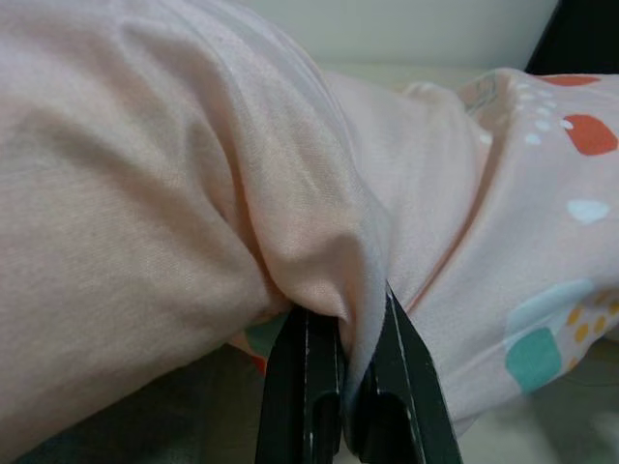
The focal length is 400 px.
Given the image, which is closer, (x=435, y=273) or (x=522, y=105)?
(x=435, y=273)

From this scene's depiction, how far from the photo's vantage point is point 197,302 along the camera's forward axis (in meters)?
0.072

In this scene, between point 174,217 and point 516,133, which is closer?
point 174,217

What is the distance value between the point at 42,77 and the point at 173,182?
1.00 inches

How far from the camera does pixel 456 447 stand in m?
0.060

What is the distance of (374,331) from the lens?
0.236ft

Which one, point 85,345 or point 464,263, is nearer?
point 85,345

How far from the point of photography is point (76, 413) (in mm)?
68

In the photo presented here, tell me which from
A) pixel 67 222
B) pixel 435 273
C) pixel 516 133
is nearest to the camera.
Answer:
pixel 67 222

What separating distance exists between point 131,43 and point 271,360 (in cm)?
5.9

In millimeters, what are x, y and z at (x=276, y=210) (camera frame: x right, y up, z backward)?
(-7, 3, -71)

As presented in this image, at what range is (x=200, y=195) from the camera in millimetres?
71

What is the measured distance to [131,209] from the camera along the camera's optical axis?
66 millimetres

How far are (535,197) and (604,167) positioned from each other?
0.123 ft

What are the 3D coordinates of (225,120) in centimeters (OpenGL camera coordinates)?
(-1.6, 1.9, -7.0)

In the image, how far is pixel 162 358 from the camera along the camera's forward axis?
2.77 inches

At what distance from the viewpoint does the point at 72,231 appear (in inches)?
2.42

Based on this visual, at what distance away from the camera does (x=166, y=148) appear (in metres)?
0.067

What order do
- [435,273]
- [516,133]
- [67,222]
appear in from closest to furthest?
[67,222] < [435,273] < [516,133]

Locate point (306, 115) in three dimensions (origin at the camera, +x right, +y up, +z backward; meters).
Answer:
(-0.001, 0.021, -0.074)

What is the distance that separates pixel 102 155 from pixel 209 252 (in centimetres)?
2.4
